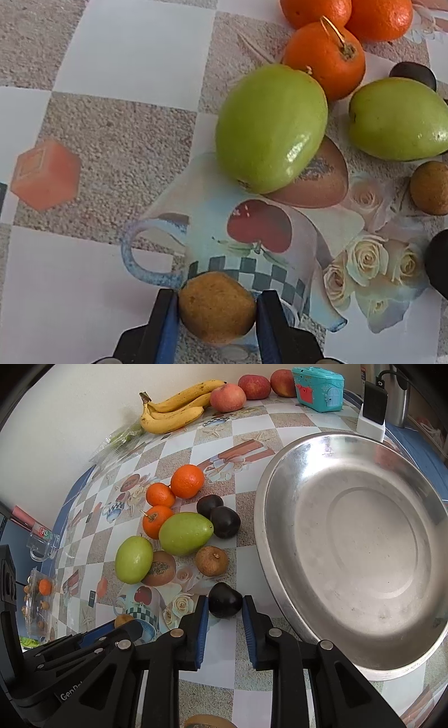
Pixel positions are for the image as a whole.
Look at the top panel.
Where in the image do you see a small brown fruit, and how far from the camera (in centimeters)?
(217, 308), 10.9 centimeters

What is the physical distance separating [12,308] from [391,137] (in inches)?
6.51

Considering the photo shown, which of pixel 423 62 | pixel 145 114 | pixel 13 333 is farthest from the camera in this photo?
pixel 423 62

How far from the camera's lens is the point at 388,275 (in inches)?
5.71

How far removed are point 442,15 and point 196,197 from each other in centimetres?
22.1

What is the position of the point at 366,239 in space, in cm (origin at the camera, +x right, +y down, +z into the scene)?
(6.3, 2.5, 14.8)

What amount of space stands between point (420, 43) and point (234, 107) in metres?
0.15

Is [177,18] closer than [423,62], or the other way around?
[177,18]

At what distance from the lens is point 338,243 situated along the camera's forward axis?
0.14 metres

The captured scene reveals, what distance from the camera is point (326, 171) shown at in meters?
0.15

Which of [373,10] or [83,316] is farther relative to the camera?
[373,10]

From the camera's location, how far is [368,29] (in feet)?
0.53

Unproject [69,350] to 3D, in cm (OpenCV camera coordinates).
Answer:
(-5.8, 6.3, 11.5)

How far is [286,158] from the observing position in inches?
4.67

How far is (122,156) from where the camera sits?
5.52 inches

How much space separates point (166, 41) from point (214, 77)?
29 millimetres

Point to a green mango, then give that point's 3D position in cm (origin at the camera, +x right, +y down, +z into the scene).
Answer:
[270,126], at (1.5, -1.8, 11.7)

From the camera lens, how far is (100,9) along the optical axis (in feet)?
0.52

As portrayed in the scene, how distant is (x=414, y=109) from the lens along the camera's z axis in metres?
0.13
